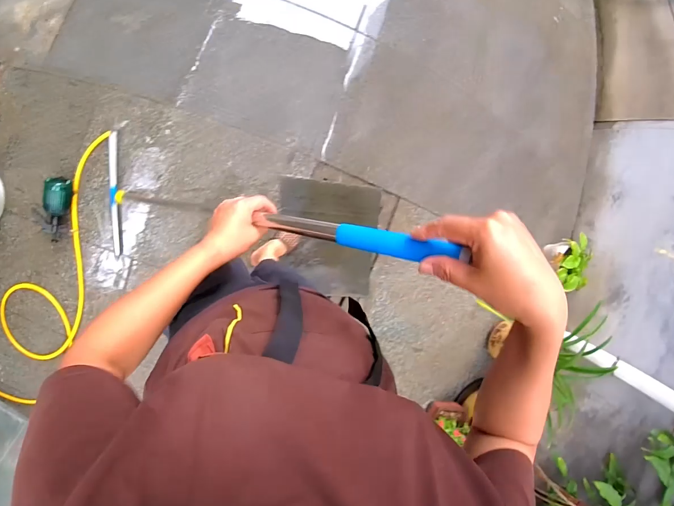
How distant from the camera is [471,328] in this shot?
1730 mm

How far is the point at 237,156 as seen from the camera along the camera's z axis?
1.245 m

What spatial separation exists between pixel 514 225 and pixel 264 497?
274 millimetres

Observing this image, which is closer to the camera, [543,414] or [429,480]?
[429,480]

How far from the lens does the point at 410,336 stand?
5.356ft

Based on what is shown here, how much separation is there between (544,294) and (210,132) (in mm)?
1240

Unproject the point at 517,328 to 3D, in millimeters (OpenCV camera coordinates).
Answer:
(176, 70, 298)

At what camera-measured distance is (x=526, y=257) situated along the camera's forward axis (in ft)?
0.810

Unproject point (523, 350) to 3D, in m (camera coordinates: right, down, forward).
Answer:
(0.178, 0.088, 0.284)

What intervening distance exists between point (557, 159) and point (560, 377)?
1.149 m

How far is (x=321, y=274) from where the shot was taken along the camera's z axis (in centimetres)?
143.2

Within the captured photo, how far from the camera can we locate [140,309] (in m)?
0.356

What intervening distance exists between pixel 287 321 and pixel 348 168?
3.564ft

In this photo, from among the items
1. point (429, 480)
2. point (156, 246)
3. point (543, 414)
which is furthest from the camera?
point (156, 246)

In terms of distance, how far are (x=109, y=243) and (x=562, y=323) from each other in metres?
1.367

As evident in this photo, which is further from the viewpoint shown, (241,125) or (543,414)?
(241,125)

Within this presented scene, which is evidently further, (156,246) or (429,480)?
(156,246)

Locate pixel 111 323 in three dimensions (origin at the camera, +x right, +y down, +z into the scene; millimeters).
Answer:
(-255, 83, 333)

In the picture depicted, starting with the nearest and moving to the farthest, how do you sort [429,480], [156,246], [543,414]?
[429,480] → [543,414] → [156,246]

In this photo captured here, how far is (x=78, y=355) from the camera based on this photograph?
30.2 centimetres

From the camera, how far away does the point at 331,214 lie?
139.1 centimetres

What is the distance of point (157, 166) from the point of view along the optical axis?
1160mm

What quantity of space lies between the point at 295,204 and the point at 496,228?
3.776ft
